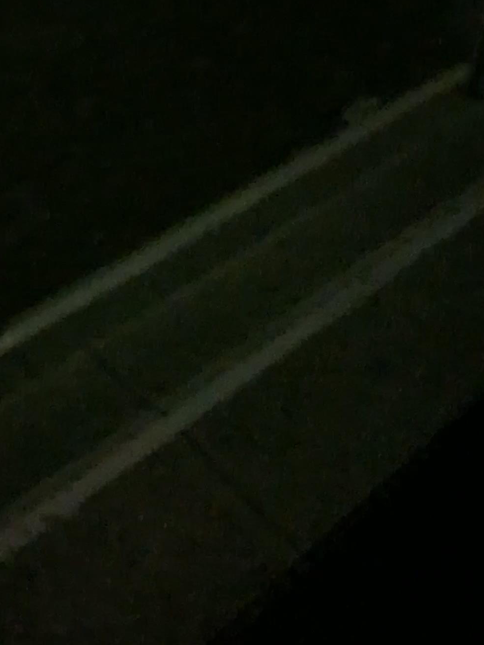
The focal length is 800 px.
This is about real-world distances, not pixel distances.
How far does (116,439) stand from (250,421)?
0.27m

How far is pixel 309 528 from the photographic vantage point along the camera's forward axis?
1.42 meters

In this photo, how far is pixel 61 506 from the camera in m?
1.44

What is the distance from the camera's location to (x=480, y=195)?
2.08 metres

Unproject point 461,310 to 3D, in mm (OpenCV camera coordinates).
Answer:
(480, -27, 1765)

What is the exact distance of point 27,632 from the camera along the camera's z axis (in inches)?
50.8

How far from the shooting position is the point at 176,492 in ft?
4.81

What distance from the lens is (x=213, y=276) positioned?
6.98 feet

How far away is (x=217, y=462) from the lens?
4.96 feet

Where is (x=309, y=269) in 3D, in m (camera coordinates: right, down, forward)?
(0.17, -0.13, 2.04)

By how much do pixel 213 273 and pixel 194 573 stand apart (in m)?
0.96

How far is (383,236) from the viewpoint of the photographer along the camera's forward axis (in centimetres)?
210

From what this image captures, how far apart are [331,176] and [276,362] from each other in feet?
3.30

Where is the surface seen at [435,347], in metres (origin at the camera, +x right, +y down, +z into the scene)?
(0.41, 0.05, 1.69)

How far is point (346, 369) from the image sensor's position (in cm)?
166
